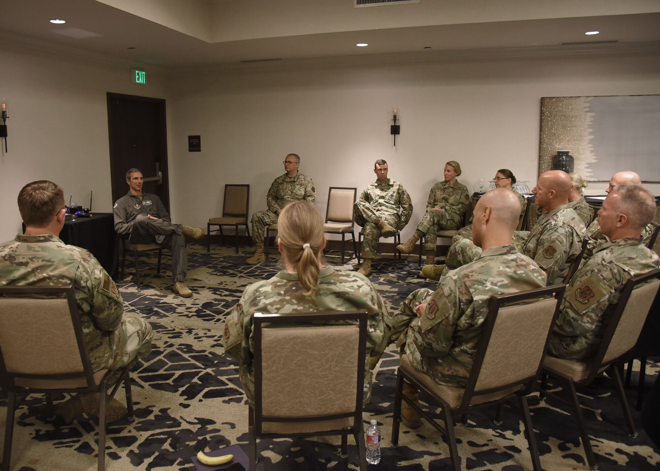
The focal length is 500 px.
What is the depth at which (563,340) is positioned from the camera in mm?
2314

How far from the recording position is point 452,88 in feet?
21.6

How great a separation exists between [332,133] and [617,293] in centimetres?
531

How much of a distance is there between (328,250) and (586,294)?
5.13 meters

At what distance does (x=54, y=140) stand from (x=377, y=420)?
508cm

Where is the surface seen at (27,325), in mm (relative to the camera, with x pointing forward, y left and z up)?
(1986, 1210, -362)

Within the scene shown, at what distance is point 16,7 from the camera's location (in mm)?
4250

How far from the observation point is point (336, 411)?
1.78m

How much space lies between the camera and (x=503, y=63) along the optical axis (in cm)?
637

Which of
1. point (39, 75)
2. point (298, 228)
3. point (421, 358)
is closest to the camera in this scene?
point (298, 228)

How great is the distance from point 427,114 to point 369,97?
834mm

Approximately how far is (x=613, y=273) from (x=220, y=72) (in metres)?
6.49

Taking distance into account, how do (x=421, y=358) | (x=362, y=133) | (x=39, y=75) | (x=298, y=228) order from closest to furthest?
1. (x=298, y=228)
2. (x=421, y=358)
3. (x=39, y=75)
4. (x=362, y=133)

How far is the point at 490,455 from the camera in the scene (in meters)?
2.32

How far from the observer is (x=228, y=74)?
291 inches

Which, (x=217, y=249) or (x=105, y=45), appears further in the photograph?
(x=217, y=249)

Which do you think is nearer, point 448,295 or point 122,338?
point 448,295

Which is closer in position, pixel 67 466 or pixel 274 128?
pixel 67 466

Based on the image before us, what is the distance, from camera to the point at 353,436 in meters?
2.55

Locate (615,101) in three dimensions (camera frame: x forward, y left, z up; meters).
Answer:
(6.16, -3.55, 1.67)

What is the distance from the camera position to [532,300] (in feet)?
6.40

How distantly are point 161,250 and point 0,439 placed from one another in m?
4.21

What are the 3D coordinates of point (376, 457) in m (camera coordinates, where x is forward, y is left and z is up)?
(2.27, -0.21, -1.02)
